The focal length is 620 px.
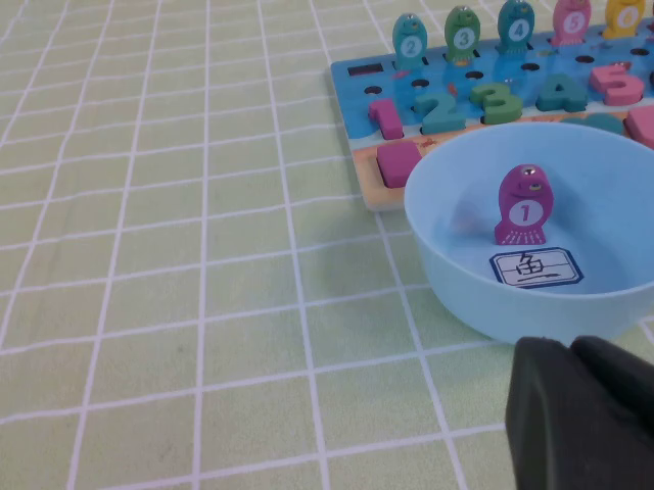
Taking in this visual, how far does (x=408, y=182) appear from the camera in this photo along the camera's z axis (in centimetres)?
30.6

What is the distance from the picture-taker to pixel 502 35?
48.9cm

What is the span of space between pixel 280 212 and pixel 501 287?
6.53 inches

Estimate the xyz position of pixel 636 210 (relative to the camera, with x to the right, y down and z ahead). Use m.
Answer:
(0.145, -0.019, 0.296)

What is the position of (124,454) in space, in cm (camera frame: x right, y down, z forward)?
(-8.7, 8.6, 26.5)

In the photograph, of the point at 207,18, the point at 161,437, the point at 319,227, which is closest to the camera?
the point at 161,437

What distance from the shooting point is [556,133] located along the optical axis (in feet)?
1.032

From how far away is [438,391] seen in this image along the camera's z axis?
270mm

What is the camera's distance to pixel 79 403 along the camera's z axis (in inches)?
11.23

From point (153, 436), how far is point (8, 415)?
2.80 inches

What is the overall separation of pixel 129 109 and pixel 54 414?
284 mm

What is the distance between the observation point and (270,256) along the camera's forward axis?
34.6 centimetres

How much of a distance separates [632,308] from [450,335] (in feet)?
0.262

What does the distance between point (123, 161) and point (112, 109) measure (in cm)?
8.4

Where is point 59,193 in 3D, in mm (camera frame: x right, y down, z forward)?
(-178, -38, 413)

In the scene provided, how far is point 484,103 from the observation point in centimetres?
42.7

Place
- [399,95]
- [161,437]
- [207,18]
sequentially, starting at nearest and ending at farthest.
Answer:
[161,437], [399,95], [207,18]

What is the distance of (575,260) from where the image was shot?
313 mm

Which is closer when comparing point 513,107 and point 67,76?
point 513,107

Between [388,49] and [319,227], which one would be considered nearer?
[319,227]

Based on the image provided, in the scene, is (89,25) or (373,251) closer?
(373,251)

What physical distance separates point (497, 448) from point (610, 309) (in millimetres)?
71

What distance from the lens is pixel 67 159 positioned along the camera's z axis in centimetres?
44.6
